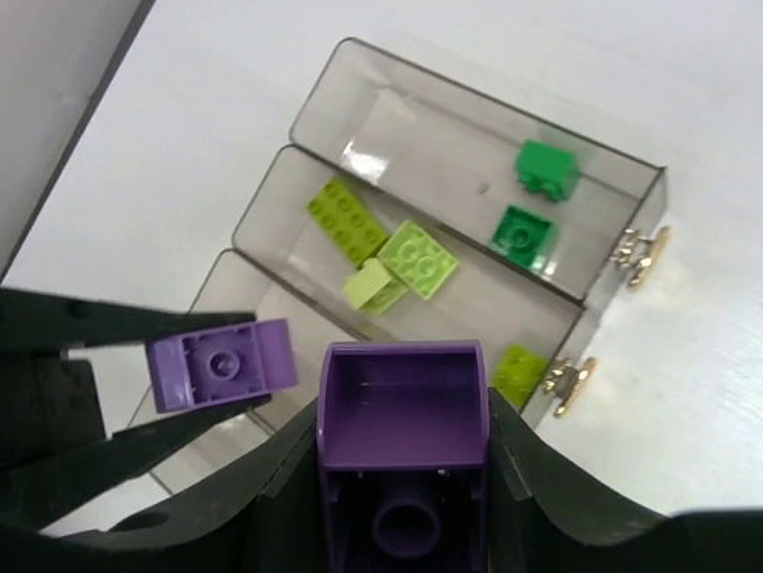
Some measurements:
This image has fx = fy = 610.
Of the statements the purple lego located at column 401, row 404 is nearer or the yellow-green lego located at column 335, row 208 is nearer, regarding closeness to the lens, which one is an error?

The yellow-green lego is nearer

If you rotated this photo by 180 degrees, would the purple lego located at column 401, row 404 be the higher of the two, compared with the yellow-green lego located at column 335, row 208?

Yes

